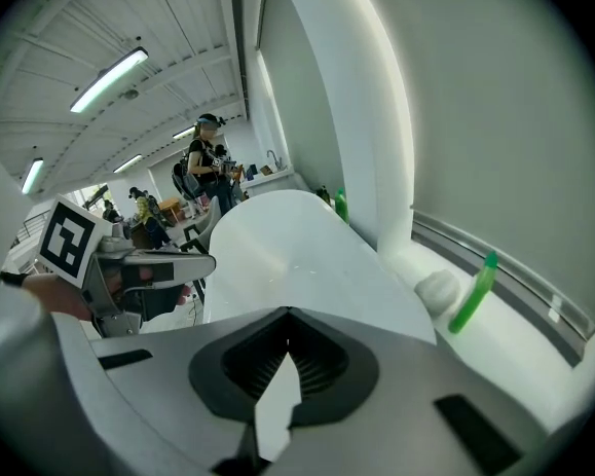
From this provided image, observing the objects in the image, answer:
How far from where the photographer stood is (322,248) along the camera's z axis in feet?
3.085

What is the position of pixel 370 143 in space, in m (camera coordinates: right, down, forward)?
(0.225, -0.284, 0.408)

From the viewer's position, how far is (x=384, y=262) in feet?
1.535

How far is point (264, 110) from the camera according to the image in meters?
1.604

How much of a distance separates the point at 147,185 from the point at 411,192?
6023 mm

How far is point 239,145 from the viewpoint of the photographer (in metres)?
3.702

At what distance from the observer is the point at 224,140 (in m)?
3.591

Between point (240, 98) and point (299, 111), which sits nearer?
point (299, 111)

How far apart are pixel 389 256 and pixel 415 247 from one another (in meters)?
0.135

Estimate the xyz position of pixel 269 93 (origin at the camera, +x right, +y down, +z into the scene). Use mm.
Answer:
(-321, -1831, 1509)

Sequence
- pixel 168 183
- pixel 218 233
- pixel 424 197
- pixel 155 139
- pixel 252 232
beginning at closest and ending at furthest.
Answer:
pixel 424 197, pixel 218 233, pixel 252 232, pixel 155 139, pixel 168 183

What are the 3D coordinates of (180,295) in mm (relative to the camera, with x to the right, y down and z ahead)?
(-149, 75, 163)

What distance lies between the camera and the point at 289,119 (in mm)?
1391

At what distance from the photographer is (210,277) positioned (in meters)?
0.572

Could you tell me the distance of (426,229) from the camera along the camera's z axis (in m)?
0.581

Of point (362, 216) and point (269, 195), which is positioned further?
point (269, 195)

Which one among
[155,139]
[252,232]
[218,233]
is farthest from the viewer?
[155,139]

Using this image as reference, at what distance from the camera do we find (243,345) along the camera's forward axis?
63 mm

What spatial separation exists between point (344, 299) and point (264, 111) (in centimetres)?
219.7

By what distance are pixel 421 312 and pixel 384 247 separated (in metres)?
0.312

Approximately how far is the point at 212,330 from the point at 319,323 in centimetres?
5.9

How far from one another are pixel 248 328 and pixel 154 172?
5718 mm

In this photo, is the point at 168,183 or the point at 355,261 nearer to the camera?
the point at 355,261
